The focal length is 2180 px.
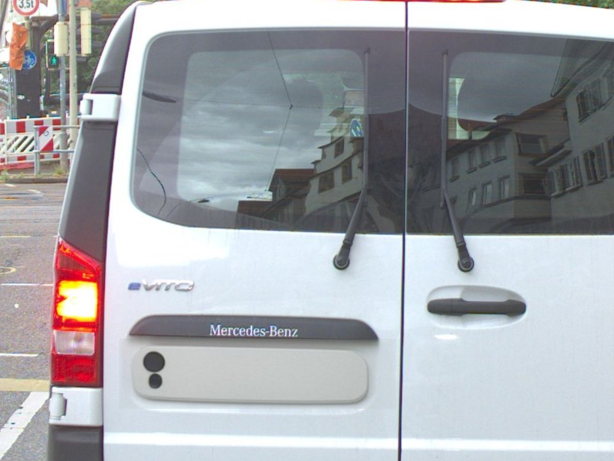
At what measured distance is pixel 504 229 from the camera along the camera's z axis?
218 inches

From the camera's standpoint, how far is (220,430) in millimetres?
5460

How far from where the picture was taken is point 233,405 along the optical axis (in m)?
5.43

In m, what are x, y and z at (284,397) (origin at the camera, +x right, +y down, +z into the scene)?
(-0.06, 0.41, 5.44)

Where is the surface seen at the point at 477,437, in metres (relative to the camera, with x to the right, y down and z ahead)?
(0.43, 0.51, 5.43)

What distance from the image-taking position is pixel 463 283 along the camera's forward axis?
17.8 ft

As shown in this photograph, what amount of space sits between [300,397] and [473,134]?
31.0 inches

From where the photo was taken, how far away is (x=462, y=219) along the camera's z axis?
213 inches

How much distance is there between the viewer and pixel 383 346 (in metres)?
5.44

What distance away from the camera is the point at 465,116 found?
18.0ft

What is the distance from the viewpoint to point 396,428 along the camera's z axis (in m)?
5.47

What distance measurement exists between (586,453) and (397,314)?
0.59m

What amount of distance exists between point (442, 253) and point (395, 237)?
0.12 m

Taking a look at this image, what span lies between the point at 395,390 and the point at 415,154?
1.93ft

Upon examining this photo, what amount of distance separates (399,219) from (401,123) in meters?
0.24

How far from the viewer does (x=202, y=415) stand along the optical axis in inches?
215

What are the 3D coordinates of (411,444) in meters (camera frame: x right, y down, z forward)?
(0.26, 0.53, 5.47)
